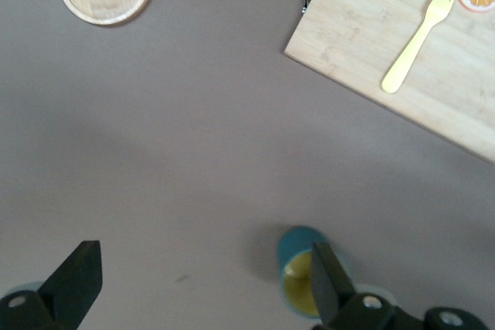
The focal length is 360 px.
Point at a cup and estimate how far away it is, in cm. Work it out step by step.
Location: (294, 247)
Opposite edges: (294, 311), (304, 226)
Size in the image = sqrt((304 - 294)^2 + (311 - 226)^2) = 86 px
True size ≈ 10.9 cm
Depth = focal length * true size / size in the image = 360 * 10.9 / 86 = 45.6 cm
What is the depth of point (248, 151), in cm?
50.3
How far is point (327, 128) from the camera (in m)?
0.495
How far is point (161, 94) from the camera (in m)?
0.510
